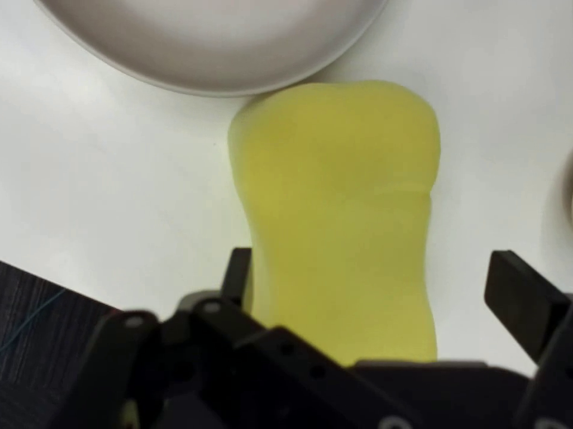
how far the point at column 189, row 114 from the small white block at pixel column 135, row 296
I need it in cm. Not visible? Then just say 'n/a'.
n/a
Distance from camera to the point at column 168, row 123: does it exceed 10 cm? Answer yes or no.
Yes
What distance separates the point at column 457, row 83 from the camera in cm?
The estimated depth of the point at column 457, row 83 from the camera is 32 cm.
